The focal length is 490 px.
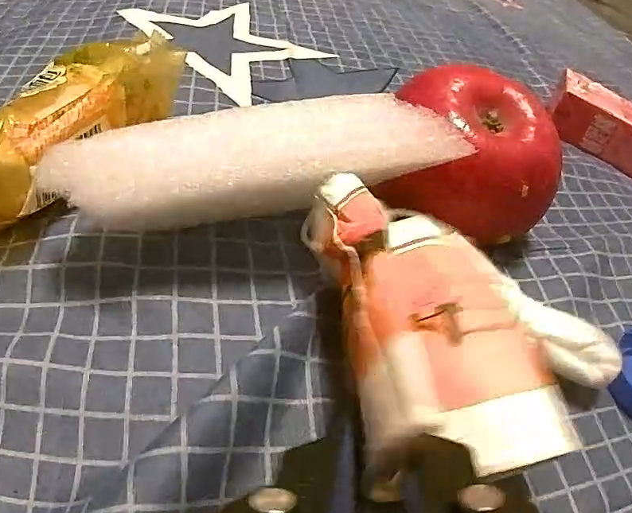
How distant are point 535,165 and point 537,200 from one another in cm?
1.4

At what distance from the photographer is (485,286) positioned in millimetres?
127

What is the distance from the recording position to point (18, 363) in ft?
0.37

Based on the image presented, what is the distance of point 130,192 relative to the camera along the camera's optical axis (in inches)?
4.65

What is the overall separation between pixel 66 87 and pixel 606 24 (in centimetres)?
75.5

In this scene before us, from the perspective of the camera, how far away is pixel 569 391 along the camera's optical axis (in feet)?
0.47

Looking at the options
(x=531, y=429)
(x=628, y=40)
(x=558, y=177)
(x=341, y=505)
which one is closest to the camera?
(x=341, y=505)

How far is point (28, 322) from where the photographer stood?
0.405 ft

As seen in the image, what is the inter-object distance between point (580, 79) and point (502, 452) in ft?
0.93

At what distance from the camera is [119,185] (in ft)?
0.39

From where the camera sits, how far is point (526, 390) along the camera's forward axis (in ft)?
0.35

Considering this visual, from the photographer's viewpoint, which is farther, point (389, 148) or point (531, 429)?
point (389, 148)

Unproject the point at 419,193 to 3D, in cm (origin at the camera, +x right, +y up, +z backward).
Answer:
(3.4, 2.1, -15.8)

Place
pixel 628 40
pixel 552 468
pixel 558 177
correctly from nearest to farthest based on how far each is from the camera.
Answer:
1. pixel 552 468
2. pixel 558 177
3. pixel 628 40

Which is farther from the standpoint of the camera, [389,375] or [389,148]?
[389,148]

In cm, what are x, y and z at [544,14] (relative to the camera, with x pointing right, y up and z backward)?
(26.6, 30.2, -49.6)

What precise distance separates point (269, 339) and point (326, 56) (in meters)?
0.21

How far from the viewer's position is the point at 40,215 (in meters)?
0.15

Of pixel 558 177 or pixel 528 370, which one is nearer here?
pixel 528 370

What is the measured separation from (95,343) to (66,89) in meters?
0.09

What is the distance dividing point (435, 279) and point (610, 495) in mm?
88

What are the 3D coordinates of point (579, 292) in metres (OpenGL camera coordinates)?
(0.108, -0.014, -0.180)

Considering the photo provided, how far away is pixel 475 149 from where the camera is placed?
0.15m
